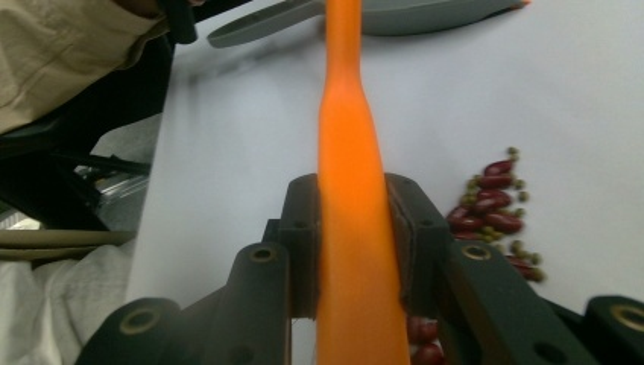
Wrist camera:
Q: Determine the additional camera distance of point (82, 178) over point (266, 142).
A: 42.0 inches farther.
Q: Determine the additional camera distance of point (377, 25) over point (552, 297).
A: 5.7 inches farther.
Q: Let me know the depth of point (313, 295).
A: The camera is 3.1 inches from point (313, 295).
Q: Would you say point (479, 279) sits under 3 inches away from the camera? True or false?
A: true
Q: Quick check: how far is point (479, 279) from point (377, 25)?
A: It comes to 10.1 inches.
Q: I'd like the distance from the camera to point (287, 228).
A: About 3.0 inches.
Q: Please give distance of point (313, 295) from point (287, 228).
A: Around 0.7 inches.
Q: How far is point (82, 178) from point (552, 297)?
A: About 62.0 inches.
